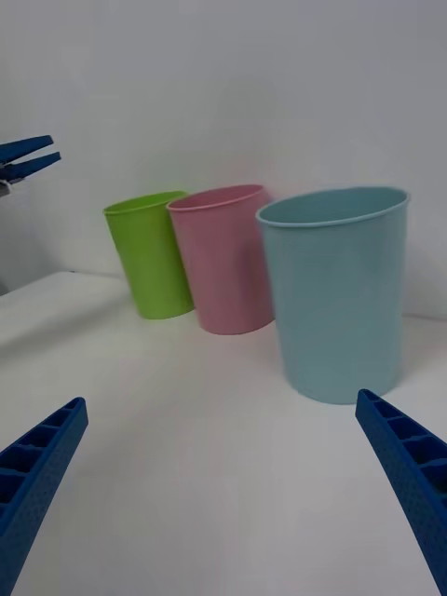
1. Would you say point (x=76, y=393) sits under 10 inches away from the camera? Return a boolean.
False
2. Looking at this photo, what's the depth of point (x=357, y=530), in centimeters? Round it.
That's 31 centimeters.
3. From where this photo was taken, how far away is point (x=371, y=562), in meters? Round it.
Maybe 0.29 meters.
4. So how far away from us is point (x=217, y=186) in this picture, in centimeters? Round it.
Its depth is about 66 centimeters.
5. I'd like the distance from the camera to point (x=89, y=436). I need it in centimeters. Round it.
It's roughly 46 centimeters from the lens.
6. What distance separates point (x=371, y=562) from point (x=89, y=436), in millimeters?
Straight line: 336 millimeters.
